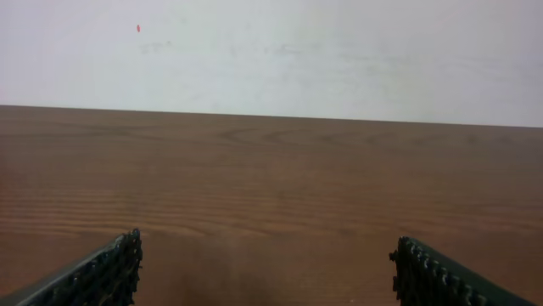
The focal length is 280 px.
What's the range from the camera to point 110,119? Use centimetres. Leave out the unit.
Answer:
53.8
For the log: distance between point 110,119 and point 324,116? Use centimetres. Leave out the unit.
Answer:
44.9
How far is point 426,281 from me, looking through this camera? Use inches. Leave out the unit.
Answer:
3.1
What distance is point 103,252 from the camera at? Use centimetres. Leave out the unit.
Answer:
7.8
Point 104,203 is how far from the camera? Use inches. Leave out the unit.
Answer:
13.4
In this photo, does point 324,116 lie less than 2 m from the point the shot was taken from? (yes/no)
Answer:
Yes.
